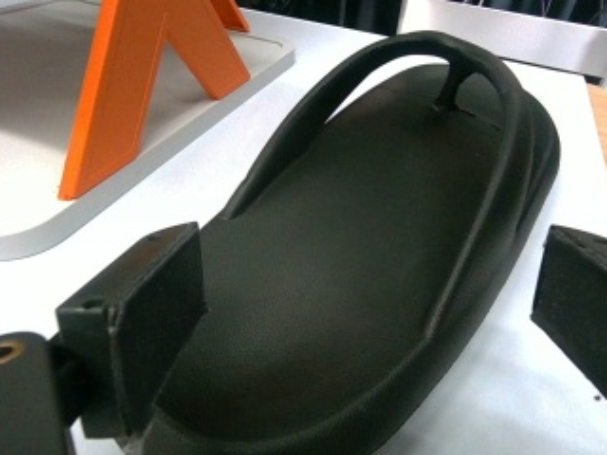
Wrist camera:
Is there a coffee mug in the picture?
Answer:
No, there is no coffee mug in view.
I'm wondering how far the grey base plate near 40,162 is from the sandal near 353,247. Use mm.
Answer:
150 mm
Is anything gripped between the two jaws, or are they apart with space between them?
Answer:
Apart, not gripping anything
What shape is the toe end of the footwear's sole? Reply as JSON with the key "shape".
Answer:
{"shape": "rounded"}
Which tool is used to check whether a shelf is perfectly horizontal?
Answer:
A spirit level
